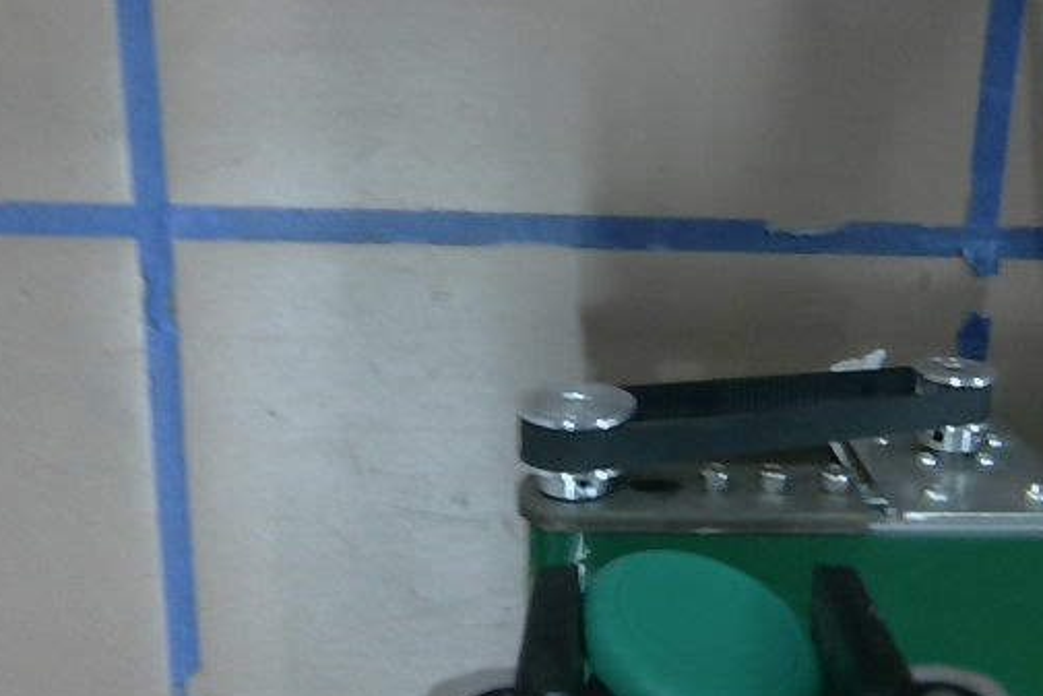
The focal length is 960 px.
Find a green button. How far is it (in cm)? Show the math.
Pixel: (692, 643)
Opposite edges: (584, 612), (819, 685)
Size in pixels = √((819 - 584)² + (685 - 612)²) = 246 px
Physical size ≈ 3.5 cm
Distance = focal length · physical size / size in pixels = 960 · 3.5 / 246 = 13.7 cm
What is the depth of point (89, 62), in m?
0.25
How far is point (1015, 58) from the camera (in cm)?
25.0
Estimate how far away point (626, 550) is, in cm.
18.1
